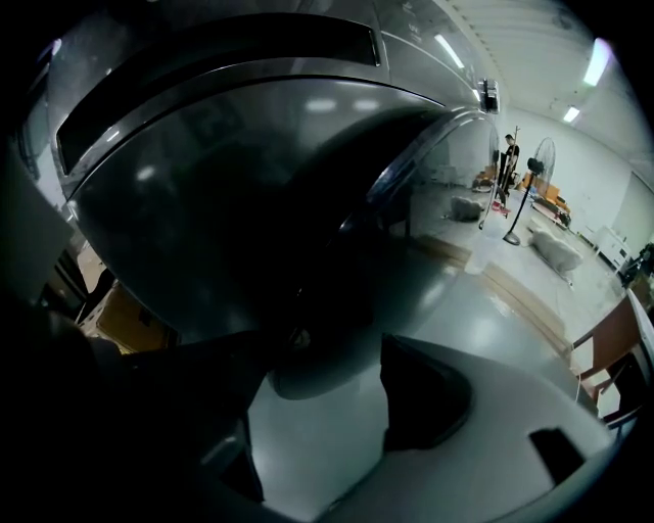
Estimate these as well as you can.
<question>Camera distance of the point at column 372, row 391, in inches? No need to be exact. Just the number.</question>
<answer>18</answer>
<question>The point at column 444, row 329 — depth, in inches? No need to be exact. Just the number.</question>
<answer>23</answer>
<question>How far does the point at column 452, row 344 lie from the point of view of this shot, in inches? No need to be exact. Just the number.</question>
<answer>21</answer>
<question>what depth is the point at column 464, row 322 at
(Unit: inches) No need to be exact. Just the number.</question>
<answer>23</answer>
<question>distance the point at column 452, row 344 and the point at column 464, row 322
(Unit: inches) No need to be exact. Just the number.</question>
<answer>6</answer>
